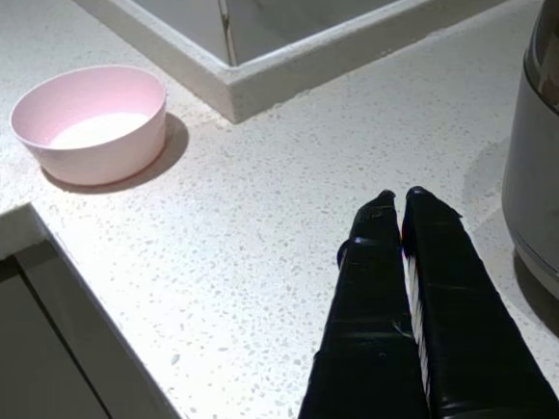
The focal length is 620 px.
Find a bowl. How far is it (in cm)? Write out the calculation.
Pixel: (88, 121)
Edges: (12, 125), (165, 125)
Size in pixels = 165 − 12 = 153 px
Actual size ≈ 12.1 cm
Distance from the camera = focal length × actual size ÷ size in pixels = 620 × 12.1 ÷ 153 = 49.0 cm
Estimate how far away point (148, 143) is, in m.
0.48
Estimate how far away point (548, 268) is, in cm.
33.1
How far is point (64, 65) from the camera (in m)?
0.62
